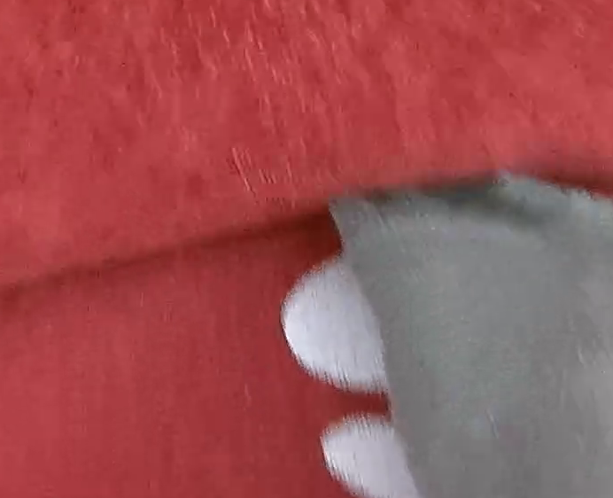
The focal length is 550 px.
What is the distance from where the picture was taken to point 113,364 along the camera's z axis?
214mm

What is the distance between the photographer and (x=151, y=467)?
0.628 ft

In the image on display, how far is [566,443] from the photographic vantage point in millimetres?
181

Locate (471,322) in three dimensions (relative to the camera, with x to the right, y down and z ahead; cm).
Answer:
(6.6, 2.7, 21.3)

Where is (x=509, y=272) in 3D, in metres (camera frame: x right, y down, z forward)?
(0.086, 0.007, 0.224)

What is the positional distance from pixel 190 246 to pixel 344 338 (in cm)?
7.9

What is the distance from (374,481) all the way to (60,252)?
16.4 cm

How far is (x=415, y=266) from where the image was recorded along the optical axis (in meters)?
0.23

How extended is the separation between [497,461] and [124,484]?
0.14 m

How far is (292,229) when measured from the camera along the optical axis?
24.0cm

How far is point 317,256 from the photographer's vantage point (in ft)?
0.76

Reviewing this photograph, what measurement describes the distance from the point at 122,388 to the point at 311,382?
7.7 centimetres

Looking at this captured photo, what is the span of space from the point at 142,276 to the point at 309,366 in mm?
85

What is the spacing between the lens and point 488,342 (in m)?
0.21

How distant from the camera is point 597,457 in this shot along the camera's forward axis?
17.5 cm

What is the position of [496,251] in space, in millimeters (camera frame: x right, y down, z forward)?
(82, -2, 230)

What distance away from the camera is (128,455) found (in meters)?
0.19

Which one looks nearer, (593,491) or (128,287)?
(593,491)

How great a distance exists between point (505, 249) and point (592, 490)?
0.11 metres
